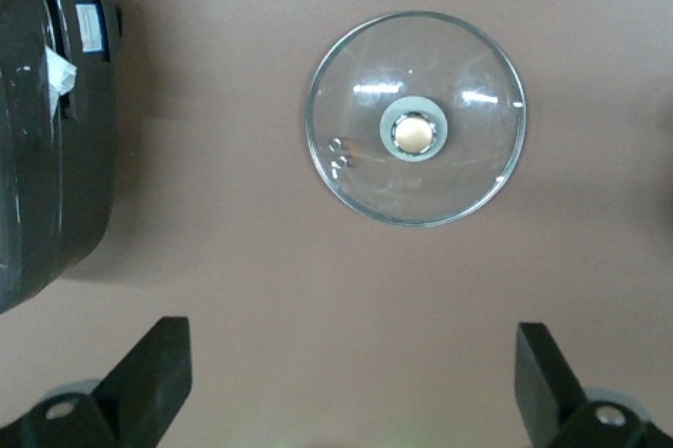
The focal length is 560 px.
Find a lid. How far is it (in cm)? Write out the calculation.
Pixel: (413, 180)
Opposite edges: (305, 119), (526, 119)
Apparent size = 526 − 305 = 221 px
Actual size ≈ 24.4 cm
Depth = focal length × actual size ÷ apparent size = 560 × 24.4 ÷ 221 = 61.8 cm
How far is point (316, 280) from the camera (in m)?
0.660
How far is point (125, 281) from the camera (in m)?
0.669
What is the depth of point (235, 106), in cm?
61.8
